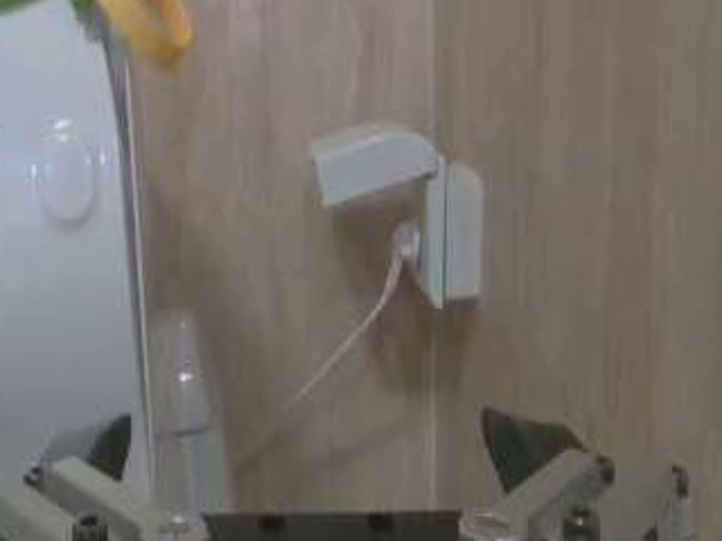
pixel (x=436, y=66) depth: 83.0 centimetres
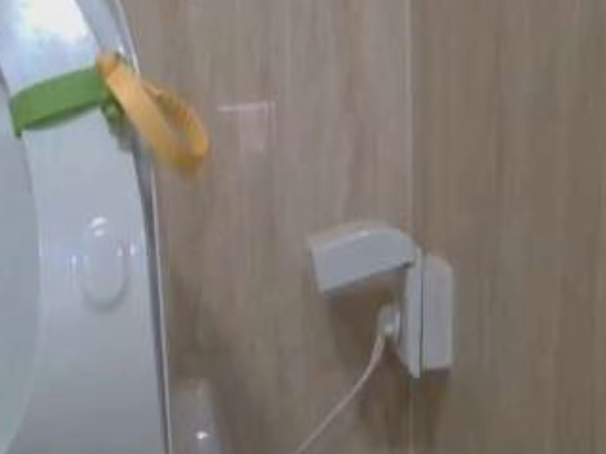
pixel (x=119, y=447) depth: 42.5 centimetres
